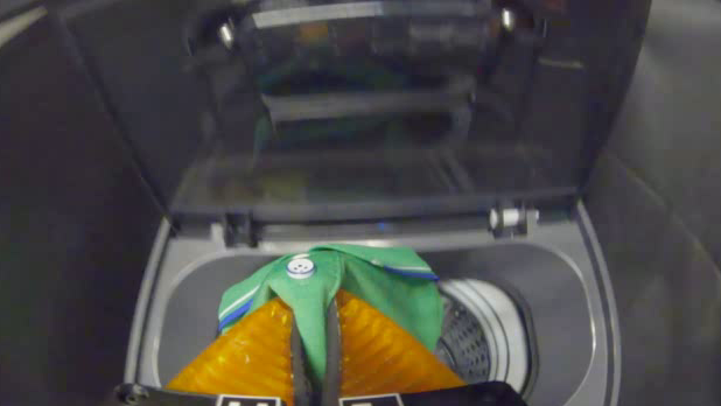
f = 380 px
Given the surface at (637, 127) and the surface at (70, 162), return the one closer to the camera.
the surface at (70, 162)
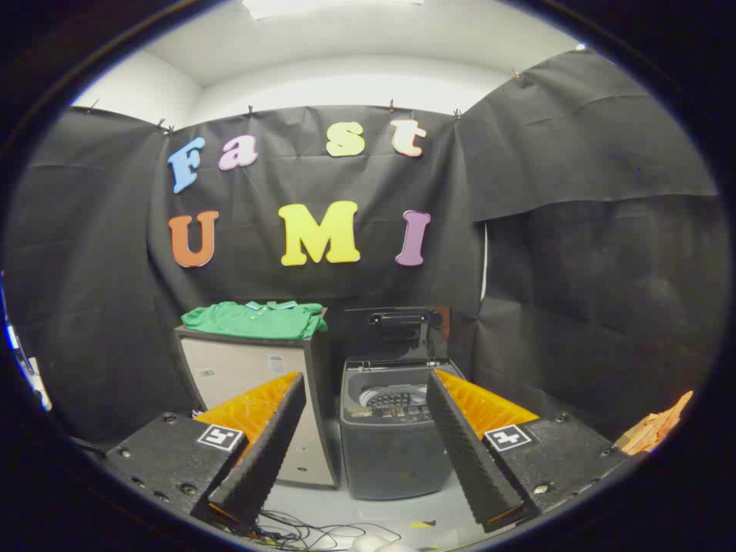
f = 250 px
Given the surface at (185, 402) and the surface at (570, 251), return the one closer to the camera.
the surface at (570, 251)
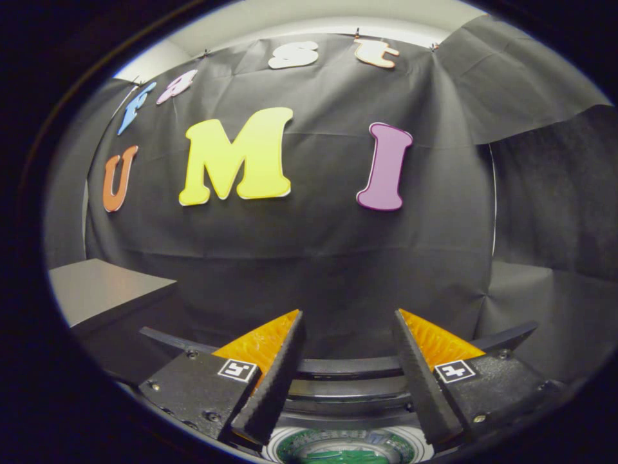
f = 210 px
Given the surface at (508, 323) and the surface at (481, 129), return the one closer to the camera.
the surface at (508, 323)
